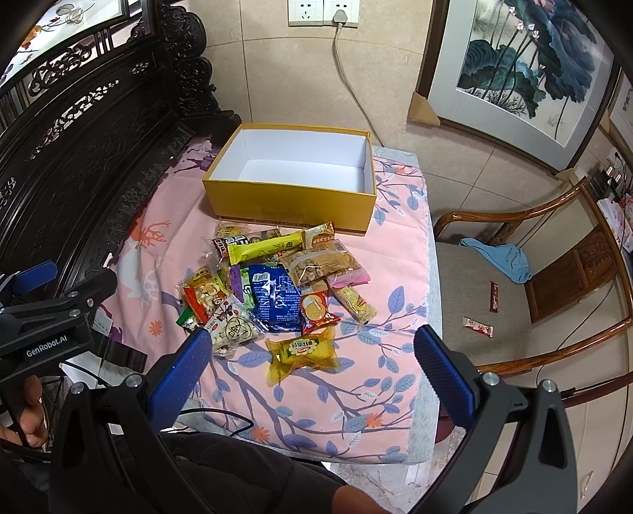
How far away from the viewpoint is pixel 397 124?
0.62 meters

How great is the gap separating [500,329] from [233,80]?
1.17 m

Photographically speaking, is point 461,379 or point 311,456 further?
point 311,456

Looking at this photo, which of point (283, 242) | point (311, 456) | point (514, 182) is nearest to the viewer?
point (311, 456)

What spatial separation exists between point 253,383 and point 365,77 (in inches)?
29.21

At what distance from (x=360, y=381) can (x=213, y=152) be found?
719 mm

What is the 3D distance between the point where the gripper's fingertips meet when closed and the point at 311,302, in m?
0.27

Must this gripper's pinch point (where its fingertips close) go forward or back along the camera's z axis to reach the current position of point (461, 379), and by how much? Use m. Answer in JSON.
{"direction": "back", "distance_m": 0.061}

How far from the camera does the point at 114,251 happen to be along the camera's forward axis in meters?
0.40

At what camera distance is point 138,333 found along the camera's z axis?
1.211 ft

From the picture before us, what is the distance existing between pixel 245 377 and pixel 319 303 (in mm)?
176

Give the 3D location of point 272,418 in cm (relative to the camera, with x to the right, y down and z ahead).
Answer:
(-6.4, 24.7, 31.6)

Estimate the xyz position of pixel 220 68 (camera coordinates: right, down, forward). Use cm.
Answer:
(-27.4, -55.5, 51.1)

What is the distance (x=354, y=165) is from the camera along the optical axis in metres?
0.60

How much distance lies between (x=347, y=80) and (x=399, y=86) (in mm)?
143

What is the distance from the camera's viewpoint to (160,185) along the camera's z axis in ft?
1.85

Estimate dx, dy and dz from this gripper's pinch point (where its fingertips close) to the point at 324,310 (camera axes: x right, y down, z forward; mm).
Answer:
(16, 47, 259)

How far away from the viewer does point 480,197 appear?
0.77 meters

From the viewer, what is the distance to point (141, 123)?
0.43 metres

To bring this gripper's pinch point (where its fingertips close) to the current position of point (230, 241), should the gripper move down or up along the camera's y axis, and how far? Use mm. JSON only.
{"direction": "up", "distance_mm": 65}

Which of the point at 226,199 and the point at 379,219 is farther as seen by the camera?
the point at 379,219

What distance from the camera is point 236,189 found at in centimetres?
42.1

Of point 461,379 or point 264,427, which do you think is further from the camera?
point 264,427

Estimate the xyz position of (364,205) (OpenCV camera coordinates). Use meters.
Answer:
(0.090, -0.095, 0.418)

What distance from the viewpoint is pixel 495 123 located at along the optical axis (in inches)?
18.86

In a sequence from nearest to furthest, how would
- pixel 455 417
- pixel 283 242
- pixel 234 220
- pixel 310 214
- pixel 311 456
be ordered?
pixel 455 417 → pixel 311 456 → pixel 283 242 → pixel 310 214 → pixel 234 220

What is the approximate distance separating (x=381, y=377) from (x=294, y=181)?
474 mm
